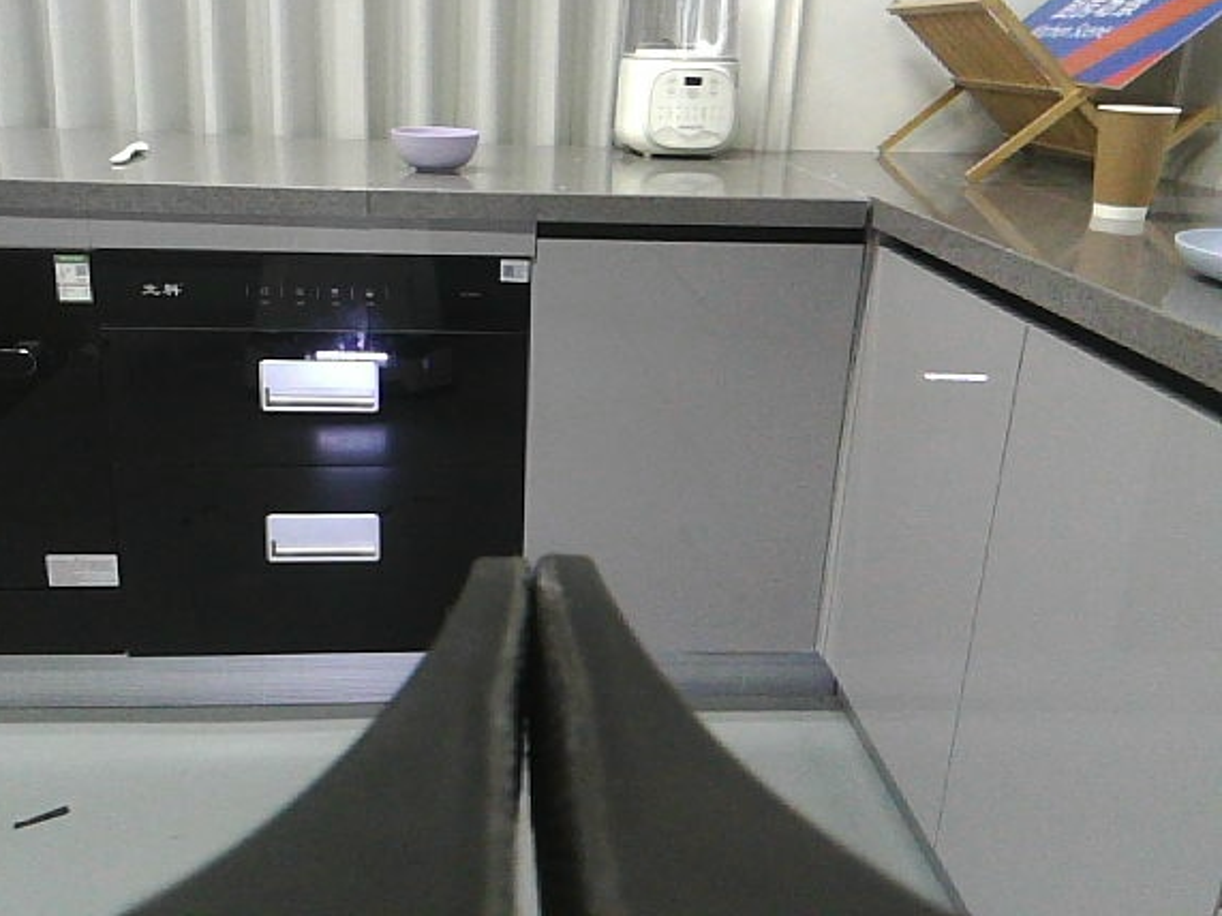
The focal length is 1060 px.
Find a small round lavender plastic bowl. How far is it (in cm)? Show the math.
Location: (431, 146)
Edges: (399, 149), (474, 149)
Span in the image = 474 − 399 = 75 px
True span ≈ 11.0 cm
Depth = focal length × true span / span in the image = 1060 × 11.0 / 75 = 155.5 cm
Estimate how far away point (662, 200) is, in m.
1.447
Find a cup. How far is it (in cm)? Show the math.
Location: (1133, 133)
Edges: (1134, 218), (1138, 105)
Span in the image = √((1138 − 1134)² + (218 − 105)²) = 113 px
True span ≈ 13.5 cm
Depth = focal length × true span / span in the image = 1060 × 13.5 / 113 = 126.6 cm
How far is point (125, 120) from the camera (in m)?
2.051
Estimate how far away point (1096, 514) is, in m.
0.958
